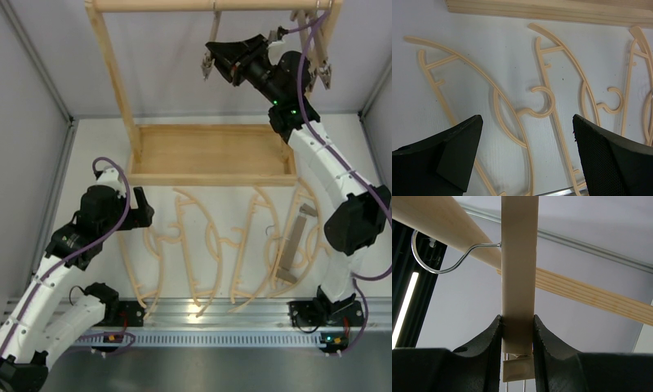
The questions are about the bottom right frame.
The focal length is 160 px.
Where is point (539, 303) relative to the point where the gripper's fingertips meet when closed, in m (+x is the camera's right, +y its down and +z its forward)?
(0.083, 0.016, 0.584)

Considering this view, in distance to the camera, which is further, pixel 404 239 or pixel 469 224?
pixel 404 239

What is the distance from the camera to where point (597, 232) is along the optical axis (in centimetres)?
56.6

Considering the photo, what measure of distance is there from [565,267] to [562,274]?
34 mm

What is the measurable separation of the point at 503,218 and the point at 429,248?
263.9 centimetres

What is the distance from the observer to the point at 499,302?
2.448 feet

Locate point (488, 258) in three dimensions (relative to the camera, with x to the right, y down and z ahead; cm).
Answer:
(-4.5, -5.0, 21.5)

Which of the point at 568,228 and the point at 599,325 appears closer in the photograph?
the point at 568,228

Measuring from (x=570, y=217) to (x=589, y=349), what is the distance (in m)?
0.568

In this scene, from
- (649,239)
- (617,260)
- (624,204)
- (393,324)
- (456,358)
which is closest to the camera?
(456,358)

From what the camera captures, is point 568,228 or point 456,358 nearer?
point 456,358

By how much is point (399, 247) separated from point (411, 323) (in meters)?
1.159

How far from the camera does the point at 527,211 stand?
0.372ft

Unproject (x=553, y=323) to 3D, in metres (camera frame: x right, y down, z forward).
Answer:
(0.144, 0.131, 0.735)

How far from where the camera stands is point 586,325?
2.387ft

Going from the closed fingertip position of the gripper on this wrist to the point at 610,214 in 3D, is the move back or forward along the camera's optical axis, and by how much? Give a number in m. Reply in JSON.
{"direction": "forward", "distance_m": 0.290}

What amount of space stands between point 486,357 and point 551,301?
68.1cm

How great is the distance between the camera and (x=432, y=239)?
6.881ft

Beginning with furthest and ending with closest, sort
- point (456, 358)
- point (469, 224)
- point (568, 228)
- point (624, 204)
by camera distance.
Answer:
point (568, 228) → point (624, 204) → point (469, 224) → point (456, 358)

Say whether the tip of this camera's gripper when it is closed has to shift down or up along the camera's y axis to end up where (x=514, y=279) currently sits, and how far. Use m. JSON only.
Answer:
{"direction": "up", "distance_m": 0.032}

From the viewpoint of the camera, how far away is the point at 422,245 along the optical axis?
216.2 cm

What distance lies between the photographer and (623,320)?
0.717 meters

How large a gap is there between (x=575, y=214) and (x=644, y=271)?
0.456 metres

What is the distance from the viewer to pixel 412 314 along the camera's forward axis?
2.313 m

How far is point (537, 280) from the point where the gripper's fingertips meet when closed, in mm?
242

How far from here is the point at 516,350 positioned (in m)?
0.138

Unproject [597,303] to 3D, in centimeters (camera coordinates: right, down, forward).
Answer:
(17.9, 1.9, 37.9)
